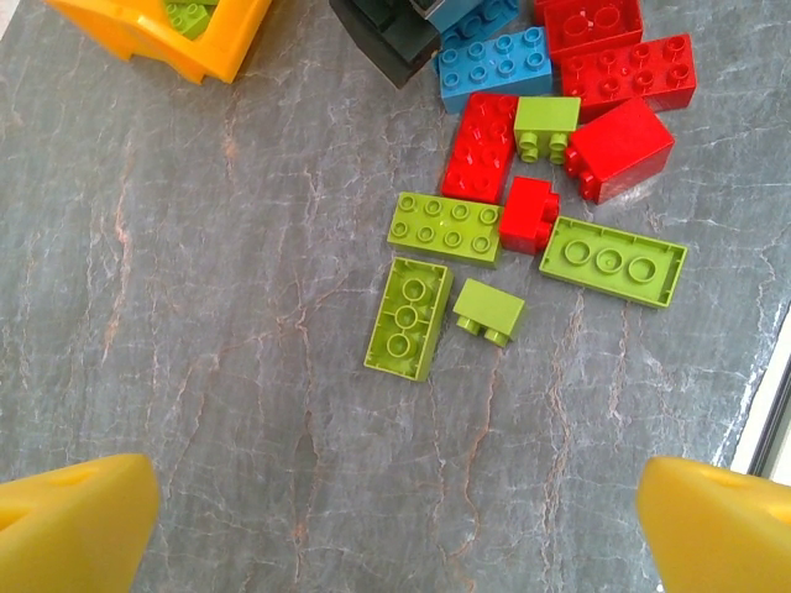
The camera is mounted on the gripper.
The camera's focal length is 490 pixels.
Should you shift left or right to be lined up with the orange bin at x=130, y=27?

left

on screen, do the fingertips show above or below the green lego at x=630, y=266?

below

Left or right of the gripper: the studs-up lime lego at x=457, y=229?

right

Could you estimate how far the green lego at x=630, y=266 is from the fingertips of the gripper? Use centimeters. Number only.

19.9

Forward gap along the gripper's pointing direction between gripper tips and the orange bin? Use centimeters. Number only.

29.4

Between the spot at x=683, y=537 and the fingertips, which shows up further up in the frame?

the fingertips

